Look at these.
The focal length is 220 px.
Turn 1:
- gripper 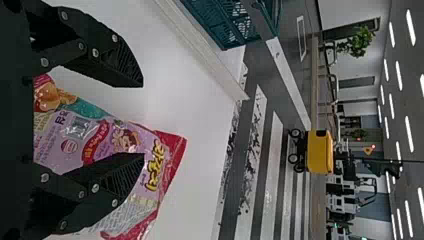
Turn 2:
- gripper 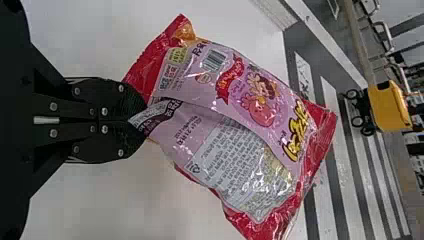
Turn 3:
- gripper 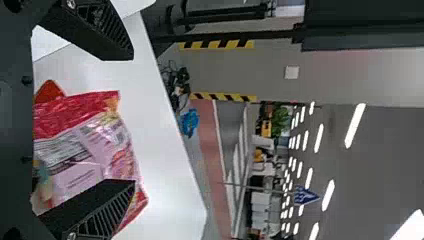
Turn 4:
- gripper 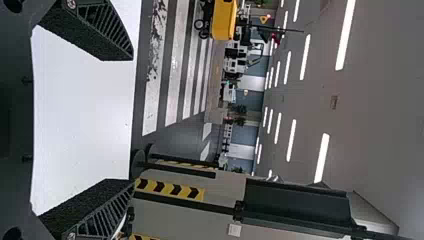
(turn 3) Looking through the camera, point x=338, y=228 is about 5.20 m away.
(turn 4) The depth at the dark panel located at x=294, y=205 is 1.50 m.
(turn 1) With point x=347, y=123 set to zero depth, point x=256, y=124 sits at -10.37 m.
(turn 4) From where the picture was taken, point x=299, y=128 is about 5.70 m away.
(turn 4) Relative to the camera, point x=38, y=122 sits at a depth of 0.33 m.
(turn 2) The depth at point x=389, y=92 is 3.37 m.
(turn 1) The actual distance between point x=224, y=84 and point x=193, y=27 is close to 0.20 m.
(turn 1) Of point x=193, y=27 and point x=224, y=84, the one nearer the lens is point x=193, y=27.
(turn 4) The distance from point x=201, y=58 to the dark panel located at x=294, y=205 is 4.07 m.
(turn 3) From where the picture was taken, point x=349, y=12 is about 1.18 m away.
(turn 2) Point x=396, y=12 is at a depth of 9.52 m.
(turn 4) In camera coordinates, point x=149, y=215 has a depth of 2.35 m.
